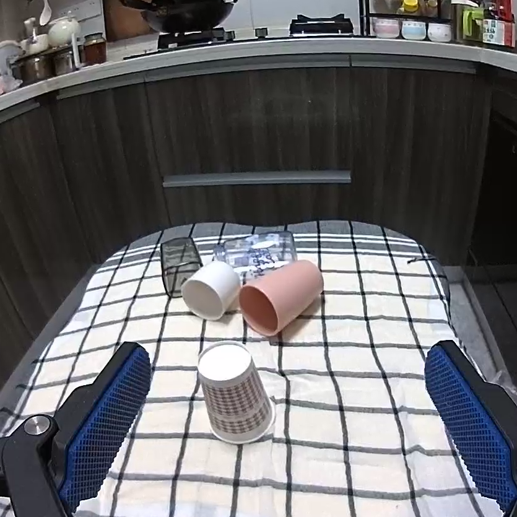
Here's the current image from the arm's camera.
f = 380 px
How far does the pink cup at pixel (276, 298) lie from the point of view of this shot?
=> That's 45.9cm.
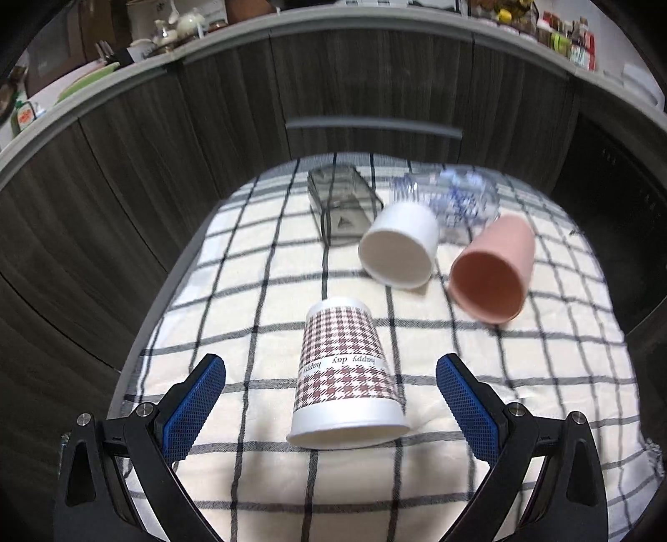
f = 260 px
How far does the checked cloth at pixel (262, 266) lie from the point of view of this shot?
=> That's 26.6cm.
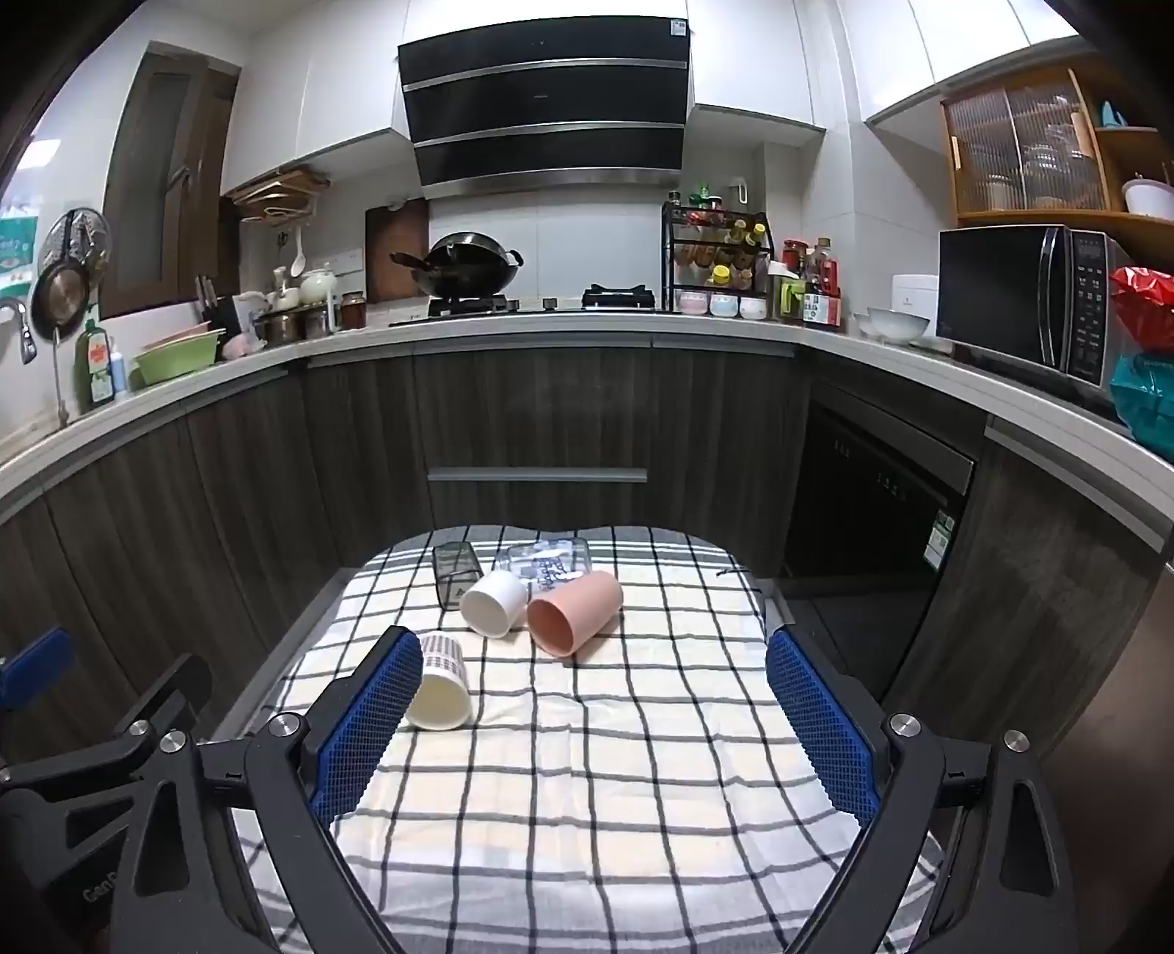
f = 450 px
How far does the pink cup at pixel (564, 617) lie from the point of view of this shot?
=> That's 51.1cm.
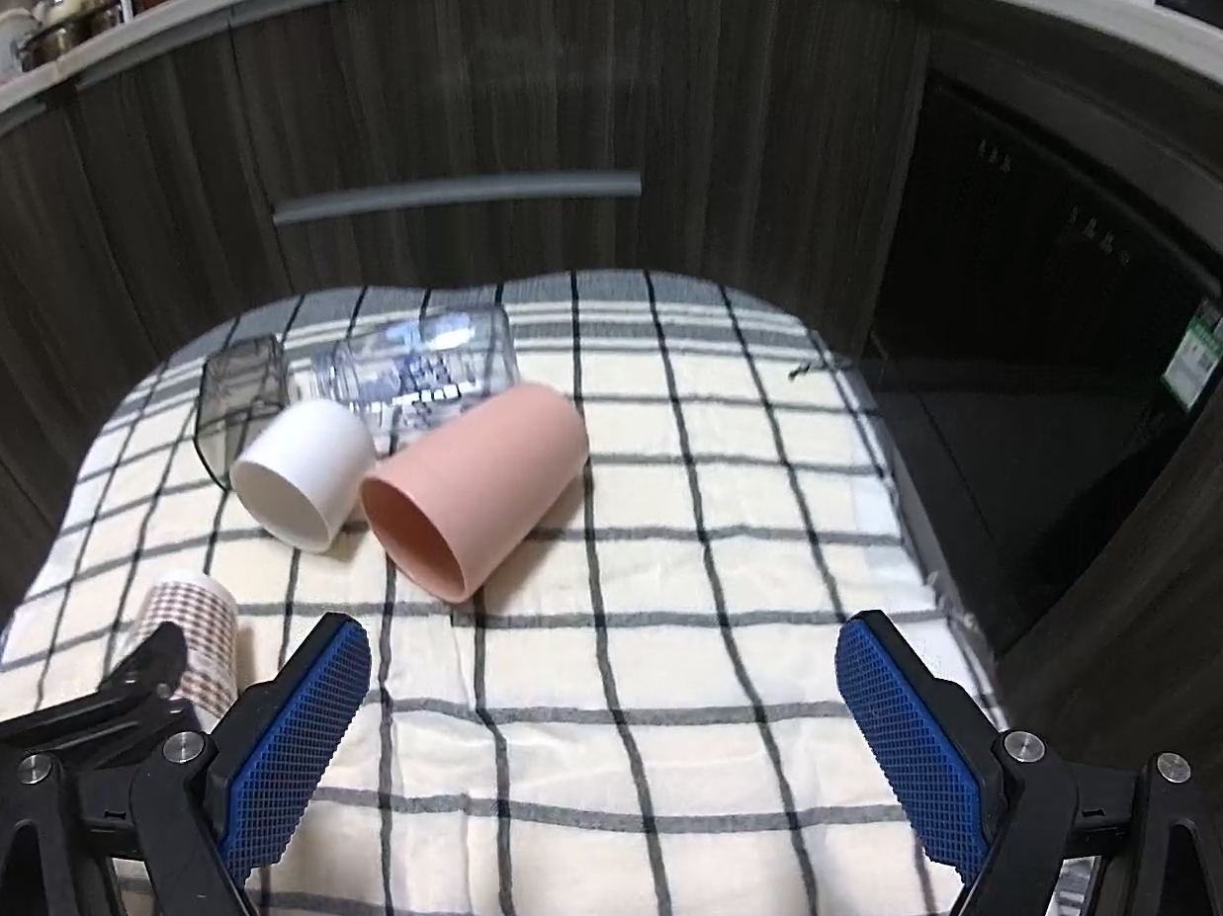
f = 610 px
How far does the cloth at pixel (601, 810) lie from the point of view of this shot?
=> That's 21.5cm.
